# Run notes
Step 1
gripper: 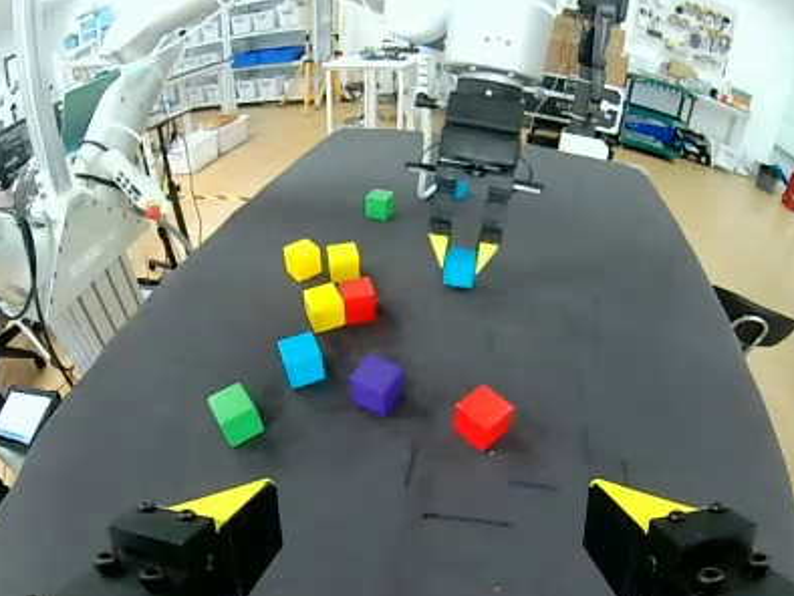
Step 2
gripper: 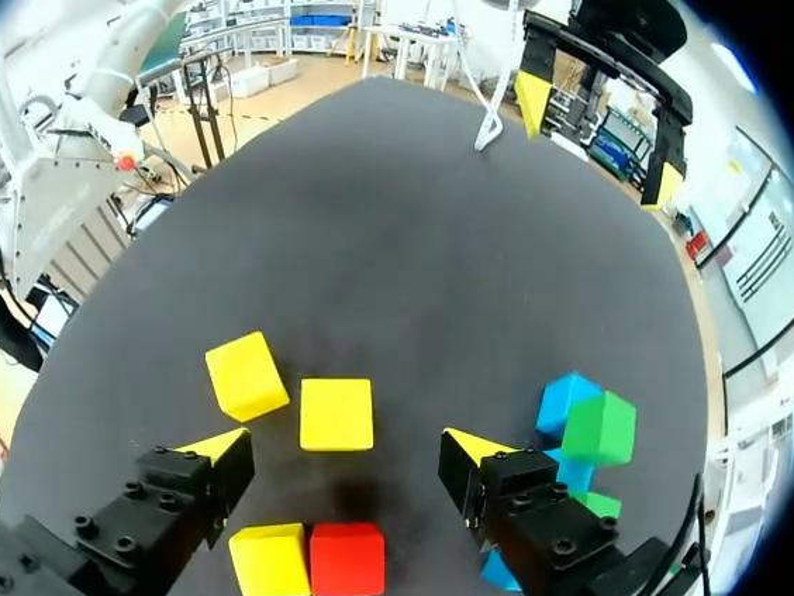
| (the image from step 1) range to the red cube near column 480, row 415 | 291 mm |
